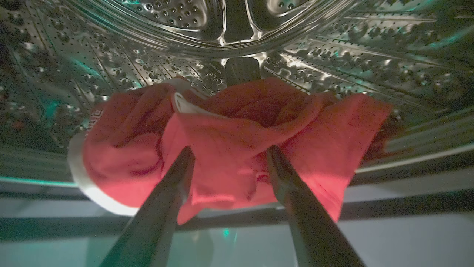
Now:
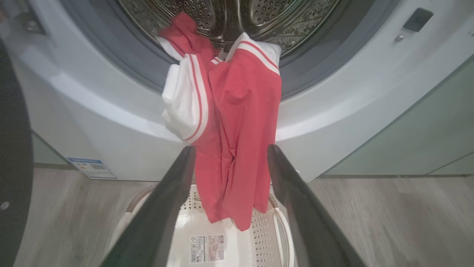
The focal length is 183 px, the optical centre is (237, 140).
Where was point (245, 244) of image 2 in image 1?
out of view
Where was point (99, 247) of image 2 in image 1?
out of view
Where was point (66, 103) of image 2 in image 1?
out of view
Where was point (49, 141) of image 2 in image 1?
out of view
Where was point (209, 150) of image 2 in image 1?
out of view
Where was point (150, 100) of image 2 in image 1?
out of view
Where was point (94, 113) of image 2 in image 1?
out of view
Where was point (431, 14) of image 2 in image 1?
out of view
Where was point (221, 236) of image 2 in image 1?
out of view
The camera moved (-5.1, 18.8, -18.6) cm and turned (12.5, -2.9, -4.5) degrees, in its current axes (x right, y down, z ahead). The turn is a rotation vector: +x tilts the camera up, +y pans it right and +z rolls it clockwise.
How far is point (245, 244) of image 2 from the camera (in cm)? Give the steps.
In image 1: out of view, so can't triangulate
Depth ~ 47.7 cm
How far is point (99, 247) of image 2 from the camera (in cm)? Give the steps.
In image 1: out of view, so can't triangulate
Depth ~ 43.0 cm
